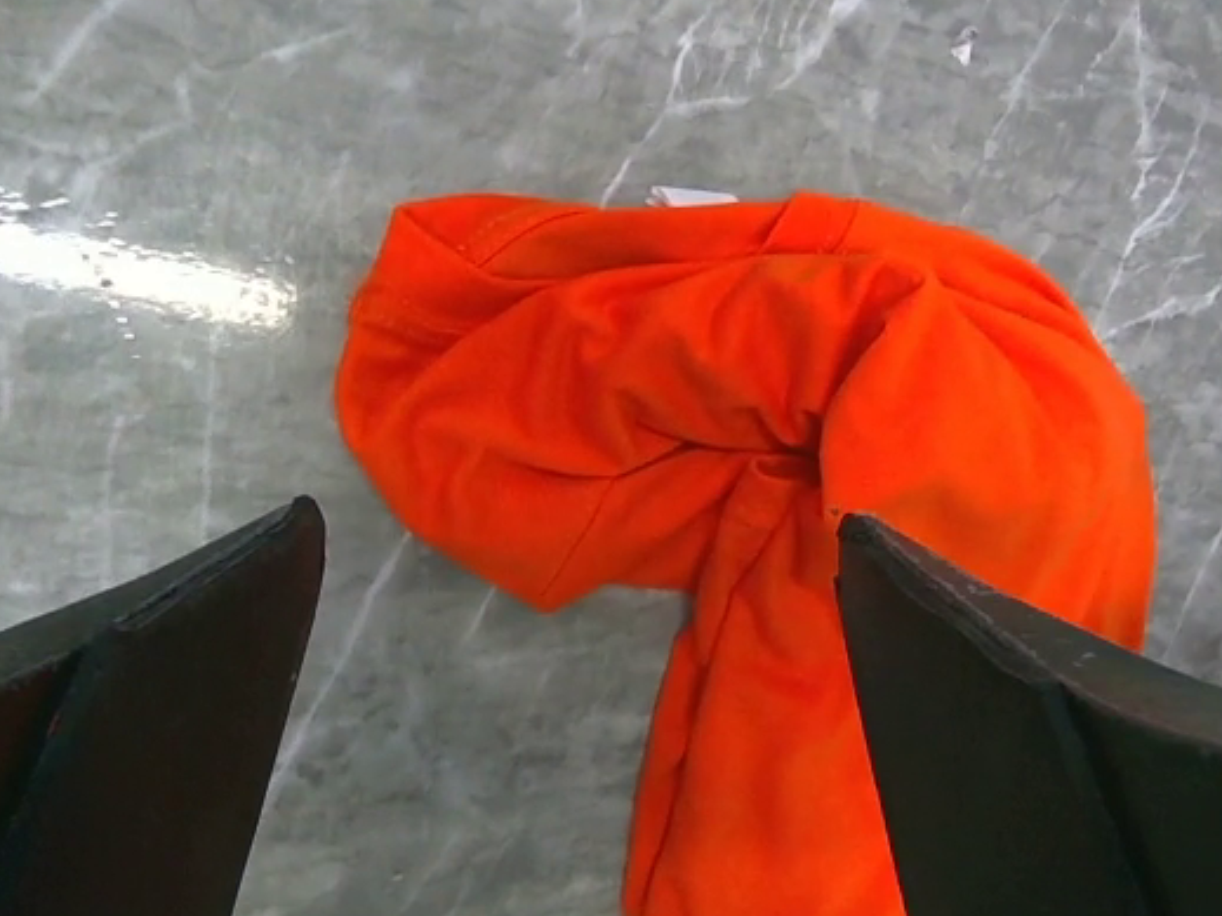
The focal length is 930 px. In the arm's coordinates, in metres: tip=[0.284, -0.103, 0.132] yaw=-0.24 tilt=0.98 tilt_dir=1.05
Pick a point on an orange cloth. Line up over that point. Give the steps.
Orange cloth: at (594, 396)
Where the gripper would land: (439, 501)
Offset right in the picture ~ 0.037 m
Offset up in the picture ~ 0.028 m
Picture right, in the arm's axes = (cos(yaw), sin(yaw)) = (cos(-0.24), sin(-0.24)) = (0.971, -0.238)
Picture up, in the arm's axes = (-sin(yaw), cos(yaw)) = (0.238, 0.971)
Move = offset right * picture right + offset up * picture up = 0.037 * (0.971, -0.238) + 0.028 * (0.238, 0.971) = (0.043, 0.018) m
Goal = tip + move = (0.284, -0.103) + (0.043, 0.018) = (0.327, -0.085) m
Distance to move = sqrt(0.043**2 + 0.018**2) = 0.047 m
Lined up before moving (within 0.02 m)? 0.047 >= 0.02, so no
